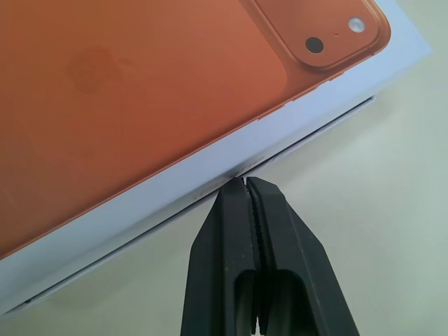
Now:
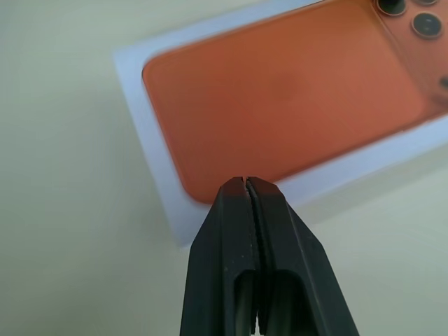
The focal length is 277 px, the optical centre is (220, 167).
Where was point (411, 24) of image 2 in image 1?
out of view
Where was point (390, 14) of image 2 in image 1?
out of view
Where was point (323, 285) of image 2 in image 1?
on the gripper
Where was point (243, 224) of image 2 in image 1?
on the gripper
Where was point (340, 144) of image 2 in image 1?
[179, 143]
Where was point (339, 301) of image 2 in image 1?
on the gripper
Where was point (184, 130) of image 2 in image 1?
out of view
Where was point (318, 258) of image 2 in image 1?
on the gripper
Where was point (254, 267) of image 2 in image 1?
on the gripper
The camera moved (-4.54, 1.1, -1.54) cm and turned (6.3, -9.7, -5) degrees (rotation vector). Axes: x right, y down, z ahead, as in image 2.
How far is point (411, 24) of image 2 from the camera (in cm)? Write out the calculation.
Match in image 1: out of view, so can't triangulate
Depth by eye ≈ 13.0 cm
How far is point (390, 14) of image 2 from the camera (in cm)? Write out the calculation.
Match in image 1: out of view, so can't triangulate
Depth by eye ≈ 13.0 cm
